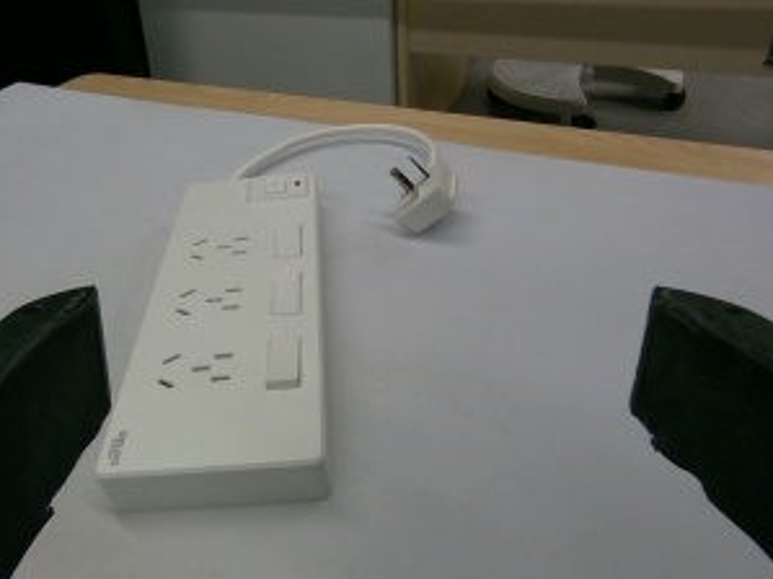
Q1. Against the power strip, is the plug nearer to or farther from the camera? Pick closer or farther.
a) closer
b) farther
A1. b

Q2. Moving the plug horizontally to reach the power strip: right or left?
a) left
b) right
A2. a

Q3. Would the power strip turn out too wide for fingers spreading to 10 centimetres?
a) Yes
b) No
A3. b

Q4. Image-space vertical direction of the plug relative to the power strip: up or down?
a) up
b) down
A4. a

